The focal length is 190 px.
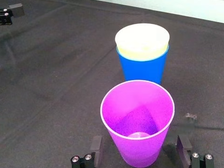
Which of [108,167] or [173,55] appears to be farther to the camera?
[173,55]

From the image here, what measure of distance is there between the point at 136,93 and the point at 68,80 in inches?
6.56

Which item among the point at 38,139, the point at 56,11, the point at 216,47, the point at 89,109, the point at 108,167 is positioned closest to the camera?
the point at 108,167

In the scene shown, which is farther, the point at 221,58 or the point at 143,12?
the point at 143,12

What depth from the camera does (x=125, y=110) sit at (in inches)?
7.87

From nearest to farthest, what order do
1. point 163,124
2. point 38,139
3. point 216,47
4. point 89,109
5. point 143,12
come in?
point 163,124 < point 38,139 < point 89,109 < point 216,47 < point 143,12

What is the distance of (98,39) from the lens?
1.325 feet

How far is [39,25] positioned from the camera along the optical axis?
19.07 inches

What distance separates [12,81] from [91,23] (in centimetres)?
22.8

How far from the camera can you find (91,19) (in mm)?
474

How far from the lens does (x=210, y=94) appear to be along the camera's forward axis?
25.7cm

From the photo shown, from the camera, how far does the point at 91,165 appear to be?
147mm

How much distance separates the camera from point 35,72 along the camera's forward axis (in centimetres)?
34.7

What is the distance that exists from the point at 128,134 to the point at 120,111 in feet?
0.156

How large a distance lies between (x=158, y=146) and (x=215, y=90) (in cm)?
15.7

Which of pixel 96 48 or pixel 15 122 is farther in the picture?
pixel 96 48

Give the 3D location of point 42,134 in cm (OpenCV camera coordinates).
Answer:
(-9.1, 6.6, 25.1)

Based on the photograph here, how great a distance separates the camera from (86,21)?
472 mm

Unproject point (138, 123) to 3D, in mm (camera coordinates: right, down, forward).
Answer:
(32, 47, 218)

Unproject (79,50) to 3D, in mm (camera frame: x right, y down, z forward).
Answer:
(-66, -68, 381)

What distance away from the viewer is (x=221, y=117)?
229mm

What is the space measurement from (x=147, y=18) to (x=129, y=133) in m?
0.315

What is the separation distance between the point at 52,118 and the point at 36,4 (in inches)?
18.51
